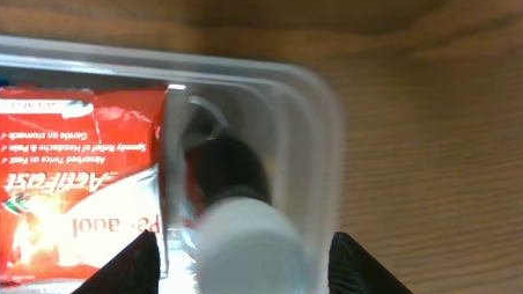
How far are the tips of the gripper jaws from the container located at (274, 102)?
Approximately 12.2 cm
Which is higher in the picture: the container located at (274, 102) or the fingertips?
The container located at (274, 102)
